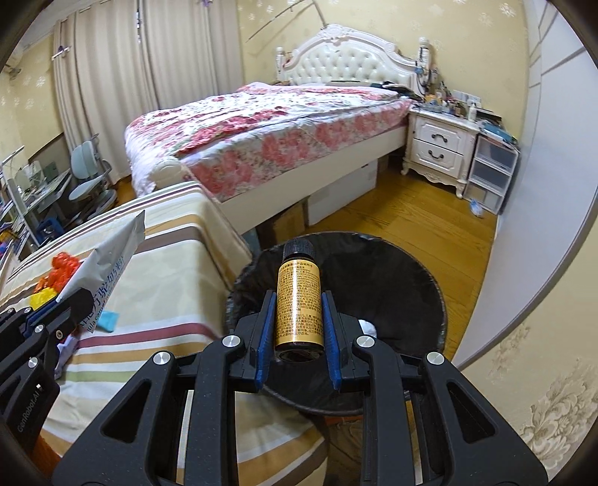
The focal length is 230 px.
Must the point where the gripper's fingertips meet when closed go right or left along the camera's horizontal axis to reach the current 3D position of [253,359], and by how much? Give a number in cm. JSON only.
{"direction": "left", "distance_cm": 1.7}

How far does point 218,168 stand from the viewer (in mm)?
669

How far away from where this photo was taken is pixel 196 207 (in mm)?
331

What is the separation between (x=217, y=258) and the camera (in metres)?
0.352

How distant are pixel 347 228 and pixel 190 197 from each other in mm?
979

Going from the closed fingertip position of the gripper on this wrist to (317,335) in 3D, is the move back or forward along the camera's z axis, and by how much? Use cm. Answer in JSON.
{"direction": "back", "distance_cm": 3.3}

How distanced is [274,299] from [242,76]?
3.471 m

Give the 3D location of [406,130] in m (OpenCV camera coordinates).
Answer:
(0.801, -0.838, 1.460)

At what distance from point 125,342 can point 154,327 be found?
0.040 metres

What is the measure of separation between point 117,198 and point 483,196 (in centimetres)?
335.9

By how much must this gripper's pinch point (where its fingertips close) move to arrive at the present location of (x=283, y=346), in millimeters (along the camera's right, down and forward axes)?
(-8, 9, -37)

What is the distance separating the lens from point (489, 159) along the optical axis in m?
1.107

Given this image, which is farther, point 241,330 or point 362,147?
point 362,147

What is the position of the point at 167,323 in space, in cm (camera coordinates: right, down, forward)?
(-12.3, 7.7, 17.9)

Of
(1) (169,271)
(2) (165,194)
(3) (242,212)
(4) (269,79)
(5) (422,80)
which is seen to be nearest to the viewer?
(1) (169,271)

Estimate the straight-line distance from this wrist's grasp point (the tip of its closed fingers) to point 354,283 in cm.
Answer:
24.4

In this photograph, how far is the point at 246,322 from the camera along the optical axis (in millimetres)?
93

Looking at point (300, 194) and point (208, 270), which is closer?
point (208, 270)

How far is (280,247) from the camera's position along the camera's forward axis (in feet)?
1.128

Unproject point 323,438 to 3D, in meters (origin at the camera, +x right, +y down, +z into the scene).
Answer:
(0.035, 0.289, 0.245)

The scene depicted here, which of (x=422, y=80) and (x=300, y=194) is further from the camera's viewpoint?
(x=422, y=80)

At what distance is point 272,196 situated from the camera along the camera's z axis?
2.957 ft

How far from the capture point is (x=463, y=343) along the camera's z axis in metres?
0.623

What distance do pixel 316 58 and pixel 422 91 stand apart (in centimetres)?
121.1

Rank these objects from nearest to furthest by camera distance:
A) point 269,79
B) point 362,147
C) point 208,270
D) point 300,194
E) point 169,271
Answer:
point 169,271
point 208,270
point 300,194
point 362,147
point 269,79

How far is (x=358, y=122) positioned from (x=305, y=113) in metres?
0.347

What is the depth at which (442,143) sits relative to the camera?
1.279 metres
